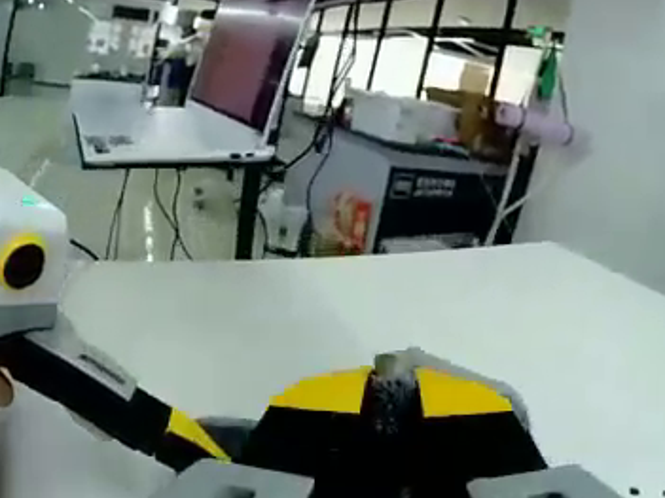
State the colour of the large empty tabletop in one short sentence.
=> The tabletop is white.
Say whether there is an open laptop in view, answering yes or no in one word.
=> Yes
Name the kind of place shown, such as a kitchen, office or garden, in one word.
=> Office
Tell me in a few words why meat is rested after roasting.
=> To help it keep its juices
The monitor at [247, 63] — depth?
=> Approximately 22.4 inches.
